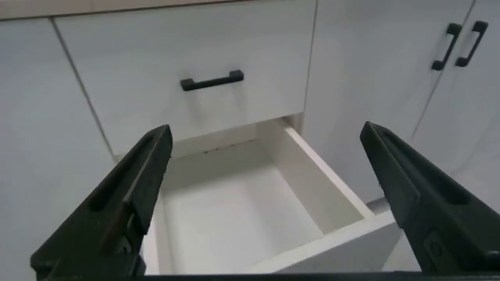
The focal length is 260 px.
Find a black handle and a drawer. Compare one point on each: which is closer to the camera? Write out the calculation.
Black handle: at (454, 28), depth ≈ 57.1 cm
Drawer: at (139, 50), depth ≈ 36.8 cm
Compare the depths: 36.8 < 57.1
Closer: drawer
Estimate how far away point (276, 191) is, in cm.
60.3
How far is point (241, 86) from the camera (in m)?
0.458
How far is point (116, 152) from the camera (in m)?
0.446
